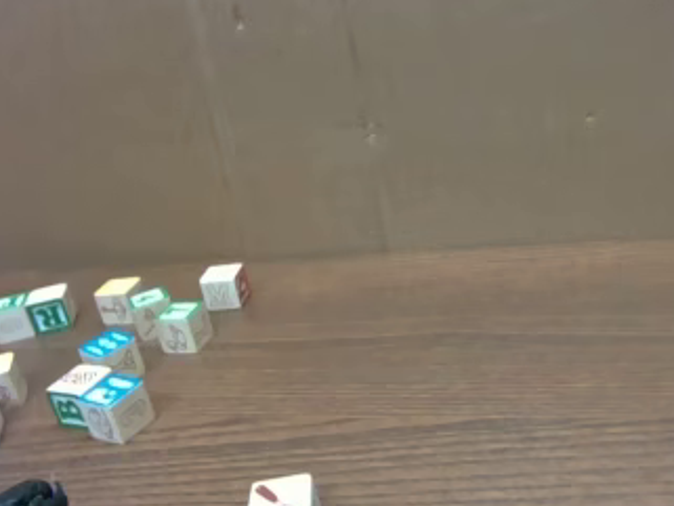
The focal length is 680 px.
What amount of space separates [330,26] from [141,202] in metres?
0.27

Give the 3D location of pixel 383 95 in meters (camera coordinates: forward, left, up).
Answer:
(0.596, -0.042, 0.137)

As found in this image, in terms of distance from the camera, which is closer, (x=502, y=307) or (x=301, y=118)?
(x=502, y=307)

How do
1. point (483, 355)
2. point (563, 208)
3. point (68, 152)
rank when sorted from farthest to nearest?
point (68, 152) > point (563, 208) > point (483, 355)

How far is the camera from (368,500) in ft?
1.17

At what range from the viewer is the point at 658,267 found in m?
0.53

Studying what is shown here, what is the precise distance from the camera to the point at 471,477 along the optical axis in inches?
13.96

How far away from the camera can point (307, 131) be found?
63.0cm

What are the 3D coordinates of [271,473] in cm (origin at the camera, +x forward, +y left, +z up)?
(39.4, 3.6, -12.6)

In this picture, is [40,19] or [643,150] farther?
[40,19]

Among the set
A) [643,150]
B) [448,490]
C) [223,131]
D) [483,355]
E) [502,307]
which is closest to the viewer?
[448,490]

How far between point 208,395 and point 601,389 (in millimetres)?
264

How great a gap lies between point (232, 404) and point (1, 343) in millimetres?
271

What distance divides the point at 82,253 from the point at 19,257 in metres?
0.09

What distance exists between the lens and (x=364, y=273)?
0.62m

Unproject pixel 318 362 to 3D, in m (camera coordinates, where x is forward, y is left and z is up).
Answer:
(0.497, 0.012, -0.079)

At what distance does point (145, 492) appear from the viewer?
403 mm

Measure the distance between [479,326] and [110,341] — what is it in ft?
0.88

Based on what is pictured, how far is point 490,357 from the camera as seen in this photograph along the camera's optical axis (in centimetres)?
45.7

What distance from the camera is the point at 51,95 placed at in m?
0.70

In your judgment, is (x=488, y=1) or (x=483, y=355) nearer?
(x=483, y=355)

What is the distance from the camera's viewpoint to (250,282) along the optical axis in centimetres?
65.4

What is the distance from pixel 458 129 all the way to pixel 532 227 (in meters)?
0.11
